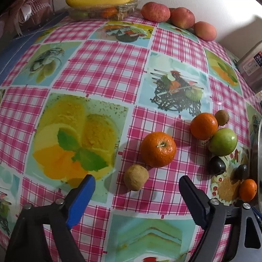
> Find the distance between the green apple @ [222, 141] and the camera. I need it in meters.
around 0.120m
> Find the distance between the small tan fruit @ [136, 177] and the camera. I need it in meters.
around 0.108m
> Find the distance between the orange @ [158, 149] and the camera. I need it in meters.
around 0.110m
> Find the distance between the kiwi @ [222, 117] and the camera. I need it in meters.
around 0.145m
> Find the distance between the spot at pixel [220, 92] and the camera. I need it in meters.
around 0.187m
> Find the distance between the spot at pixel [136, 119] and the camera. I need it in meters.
around 0.148m
